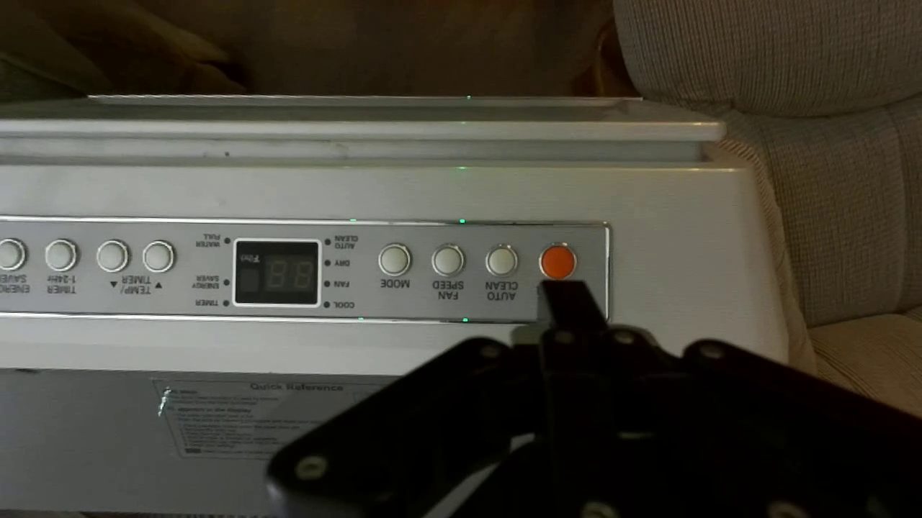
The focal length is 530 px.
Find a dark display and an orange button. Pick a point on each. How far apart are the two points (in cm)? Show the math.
Dark display: pixel (276, 263), depth ≈ 25.5 cm
Orange button: pixel (558, 260), depth ≈ 24.9 cm
Difference across the image ≈ 13.5 cm
Depth difference = 25.5 - 24.9 = 0.6 cm
Total distance = sqrt(difference across the image^2 + depth difference^2) = sqrt(13.5^2 + 0.6^2) = 13.5 cm
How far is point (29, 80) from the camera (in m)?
0.410
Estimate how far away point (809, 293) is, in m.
0.632
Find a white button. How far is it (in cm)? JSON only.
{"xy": [158, 252], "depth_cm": 25.6}
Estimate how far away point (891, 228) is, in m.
0.620
